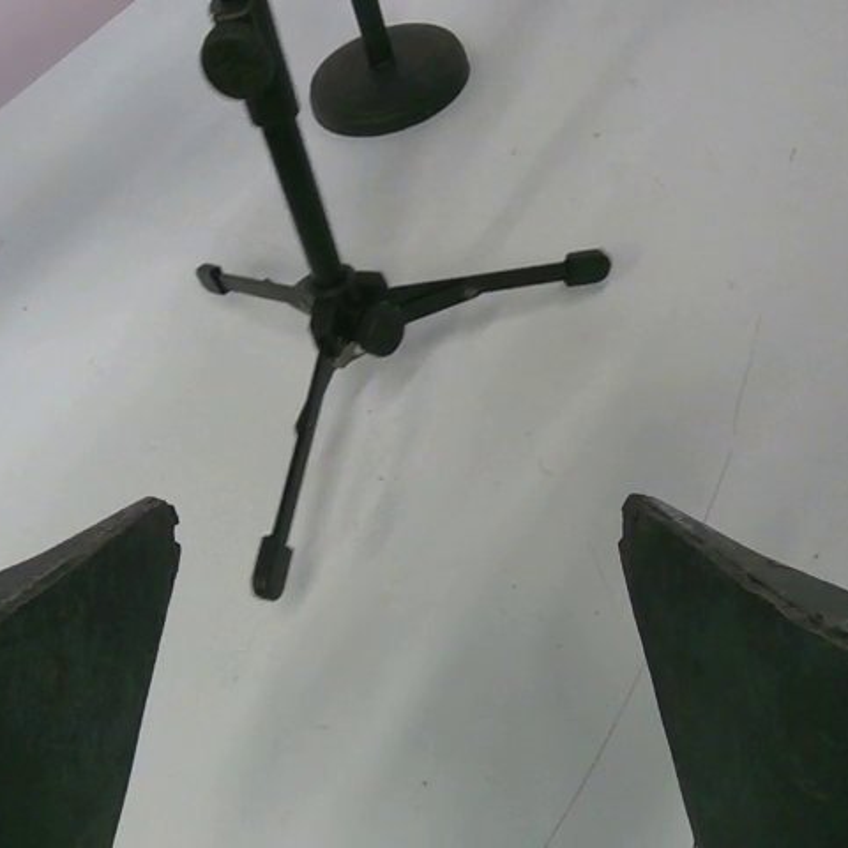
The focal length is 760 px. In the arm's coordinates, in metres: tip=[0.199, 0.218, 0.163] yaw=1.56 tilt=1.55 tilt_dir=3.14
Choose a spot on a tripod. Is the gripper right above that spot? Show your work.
Tripod: pixel (359, 310)
Spot straight below the gripper: (523, 731)
Offset right in the picture ≈ -0.042 m
Offset up in the picture ≈ 0.151 m
Picture right, in the arm's axes = (cos(yaw), sin(yaw)) = (cos(1.56), sin(1.56)) = (0.011, 1.000)
Picture up, in the arm's axes = (-sin(yaw), cos(yaw)) = (-1.000, 0.011)
Move = offset right * picture right + offset up * picture up = -0.042 * (0.011, 1.000) + 0.151 * (-1.000, 0.011) = (-0.151, -0.040) m
New position = tip + move = (0.199, 0.218) + (-0.151, -0.040) = (0.048, 0.178) m
Distance to move = sqrt((-0.151)^2 + (-0.040)^2) = 0.156 m
Lined up (within 0.02 m)? 0.156 >= 0.02, so no
